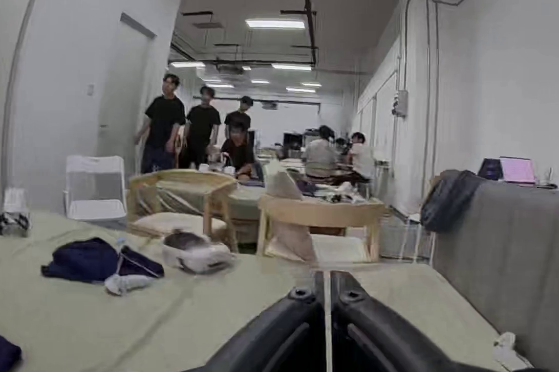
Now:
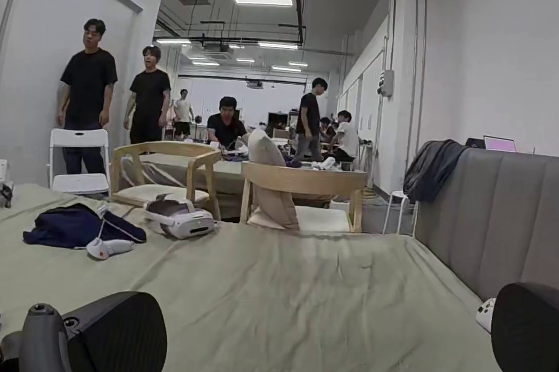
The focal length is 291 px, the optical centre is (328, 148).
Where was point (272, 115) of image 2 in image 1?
[287, 136]
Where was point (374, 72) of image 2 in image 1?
[388, 92]
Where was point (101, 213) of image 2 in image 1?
[119, 248]
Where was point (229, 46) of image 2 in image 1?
[243, 69]
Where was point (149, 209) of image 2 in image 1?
[166, 242]
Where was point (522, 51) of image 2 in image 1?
[535, 67]
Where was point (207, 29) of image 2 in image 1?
[221, 52]
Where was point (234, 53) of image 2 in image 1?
[248, 75]
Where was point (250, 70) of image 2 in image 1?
[264, 91]
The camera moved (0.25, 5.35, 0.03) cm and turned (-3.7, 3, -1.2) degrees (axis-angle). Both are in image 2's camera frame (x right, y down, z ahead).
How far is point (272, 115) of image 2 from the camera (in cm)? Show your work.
In image 1: (287, 136)
Lens distortion: small
With the camera's turn undone = (287, 136) rotated by (3.7, -3, 1.2) degrees = (272, 116)
Parallax in y = 116 - 115 = 1 px, too small to triangulate
Depth: about 722.3 cm
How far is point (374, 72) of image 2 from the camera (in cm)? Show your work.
In image 1: (388, 92)
Lens distortion: small
With the camera's turn undone = (388, 92) rotated by (3.7, -3, 1.2) degrees = (374, 74)
Parallax in y = 74 - 72 = 2 px, too small to triangulate
Depth: about 537.6 cm
